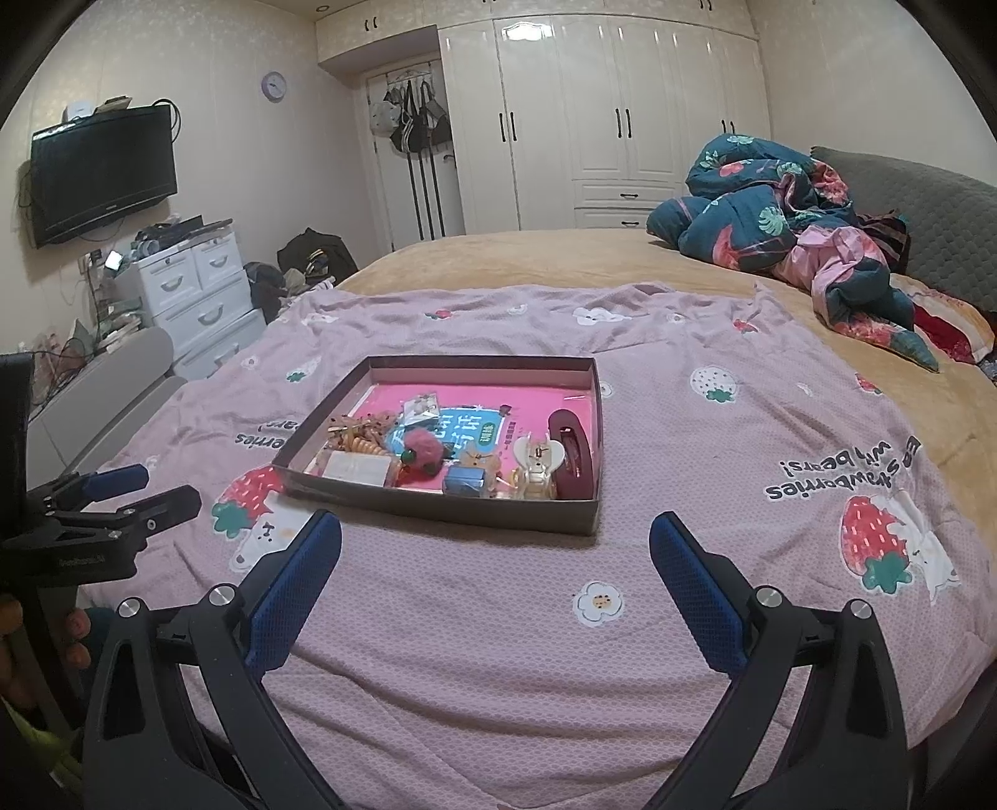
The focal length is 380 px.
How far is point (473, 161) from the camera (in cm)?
228.6
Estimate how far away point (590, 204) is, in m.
2.342
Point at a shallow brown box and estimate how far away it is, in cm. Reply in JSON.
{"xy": [434, 369], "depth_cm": 49.2}
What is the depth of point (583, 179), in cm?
224.9
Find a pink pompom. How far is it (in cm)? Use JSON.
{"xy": [424, 453], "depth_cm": 34.6}
